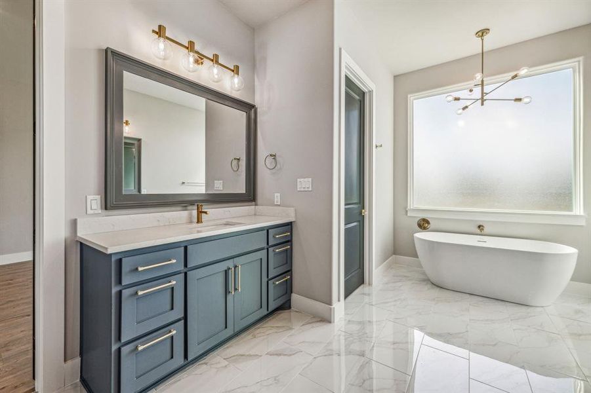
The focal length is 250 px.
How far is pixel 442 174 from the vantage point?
141 inches

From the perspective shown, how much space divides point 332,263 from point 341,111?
4.48 ft

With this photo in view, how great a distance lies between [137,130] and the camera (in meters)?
1.79

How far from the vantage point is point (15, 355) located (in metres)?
1.58

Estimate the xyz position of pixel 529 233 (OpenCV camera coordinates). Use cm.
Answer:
(275, 44, 297)

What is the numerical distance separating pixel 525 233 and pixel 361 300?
2172 mm

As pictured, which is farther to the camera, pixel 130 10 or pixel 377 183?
pixel 377 183

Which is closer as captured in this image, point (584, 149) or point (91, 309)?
point (91, 309)

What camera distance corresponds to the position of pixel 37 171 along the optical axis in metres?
1.39

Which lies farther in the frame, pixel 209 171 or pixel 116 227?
pixel 209 171

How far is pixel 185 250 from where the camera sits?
4.94 feet

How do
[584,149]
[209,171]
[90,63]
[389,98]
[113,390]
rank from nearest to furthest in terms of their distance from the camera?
[113,390] → [90,63] → [209,171] → [584,149] → [389,98]

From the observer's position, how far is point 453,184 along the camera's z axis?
3.51m

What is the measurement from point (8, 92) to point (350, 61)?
3616 mm

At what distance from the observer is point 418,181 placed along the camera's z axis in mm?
3744

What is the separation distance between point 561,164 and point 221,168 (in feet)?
12.3

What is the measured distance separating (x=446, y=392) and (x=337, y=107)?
82.9 inches

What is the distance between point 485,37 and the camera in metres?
2.89

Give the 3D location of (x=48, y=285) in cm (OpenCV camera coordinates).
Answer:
(-136, 49, 140)

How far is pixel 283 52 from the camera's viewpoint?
8.21 ft

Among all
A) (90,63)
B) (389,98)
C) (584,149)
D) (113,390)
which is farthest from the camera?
(389,98)

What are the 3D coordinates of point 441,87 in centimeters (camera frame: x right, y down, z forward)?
(203, -152, 352)

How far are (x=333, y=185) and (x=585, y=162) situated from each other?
284 centimetres
